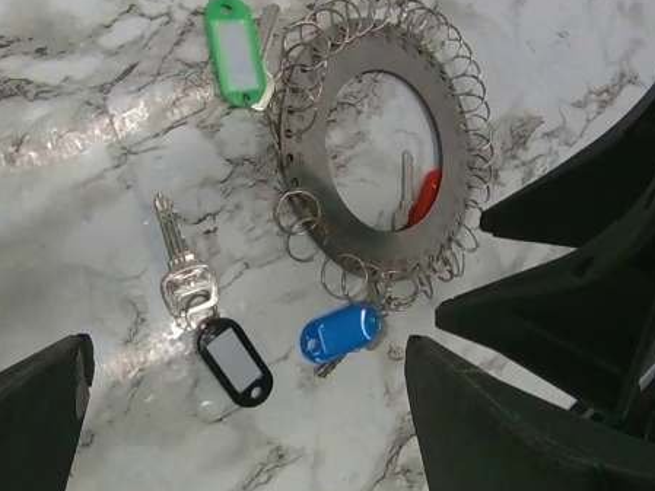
If one person said the green-tagged key at pixel (229, 22) is left of the blue-tagged key at pixel (333, 335) and another said the blue-tagged key at pixel (333, 335) is left of the green-tagged key at pixel (229, 22), which claim would be wrong, the first claim or the second claim?
=> The second claim
Does nudging the blue-tagged key at pixel (333, 335) toward the left edge of the picture mean closing in on the green-tagged key at pixel (229, 22) sideways?
=> Yes
